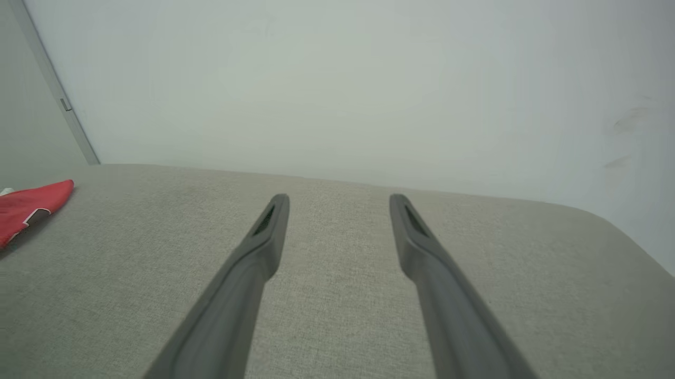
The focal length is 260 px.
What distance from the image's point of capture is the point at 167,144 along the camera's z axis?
2.366ft

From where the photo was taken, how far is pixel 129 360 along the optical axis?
208 millimetres

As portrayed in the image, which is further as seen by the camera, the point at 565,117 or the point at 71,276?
the point at 565,117

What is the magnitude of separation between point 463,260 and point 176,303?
31.3 cm

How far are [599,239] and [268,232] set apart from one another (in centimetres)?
47.8

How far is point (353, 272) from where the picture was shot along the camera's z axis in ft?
0.928

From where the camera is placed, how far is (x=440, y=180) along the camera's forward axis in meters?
0.610

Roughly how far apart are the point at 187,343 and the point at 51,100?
1.013 meters

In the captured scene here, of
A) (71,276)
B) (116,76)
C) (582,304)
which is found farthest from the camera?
(116,76)

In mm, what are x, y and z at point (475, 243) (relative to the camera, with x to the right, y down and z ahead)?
(179, 74, 326)

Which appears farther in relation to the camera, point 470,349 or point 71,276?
point 71,276

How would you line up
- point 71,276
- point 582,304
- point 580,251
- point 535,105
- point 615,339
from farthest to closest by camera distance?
point 535,105
point 580,251
point 71,276
point 582,304
point 615,339

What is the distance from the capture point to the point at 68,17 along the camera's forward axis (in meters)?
0.590

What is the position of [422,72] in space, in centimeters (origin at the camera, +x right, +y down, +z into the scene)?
(17.3, -22.7, 51.1)

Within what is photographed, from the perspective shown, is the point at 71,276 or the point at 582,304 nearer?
the point at 582,304

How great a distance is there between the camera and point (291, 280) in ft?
0.895

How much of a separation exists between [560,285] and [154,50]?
2.843 feet

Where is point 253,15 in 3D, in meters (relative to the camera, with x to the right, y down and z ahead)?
(-0.170, -0.353, 0.521)

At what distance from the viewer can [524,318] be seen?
9.34 inches

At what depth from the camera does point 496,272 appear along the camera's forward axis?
0.285 metres

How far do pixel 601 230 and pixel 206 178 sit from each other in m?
0.664

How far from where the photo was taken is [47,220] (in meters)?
0.368

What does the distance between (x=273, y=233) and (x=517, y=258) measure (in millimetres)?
334
